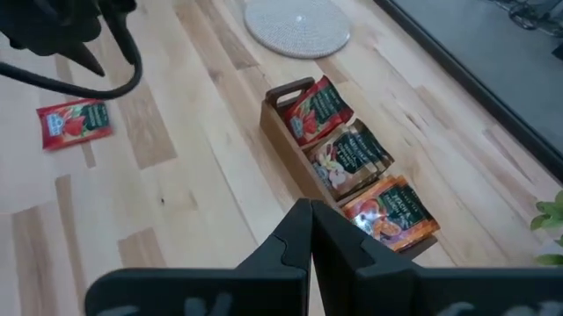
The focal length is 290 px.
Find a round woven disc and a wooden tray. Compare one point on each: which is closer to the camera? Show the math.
Round woven disc: pixel (300, 27), depth ≈ 51.3 cm
Wooden tray: pixel (274, 106), depth ≈ 36.0 cm
Comparison: 36.0 < 51.3
Closer: wooden tray
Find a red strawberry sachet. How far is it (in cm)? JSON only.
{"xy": [75, 121], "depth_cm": 35.7}
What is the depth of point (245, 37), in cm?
49.0
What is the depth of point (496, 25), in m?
2.253
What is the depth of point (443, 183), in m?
0.396
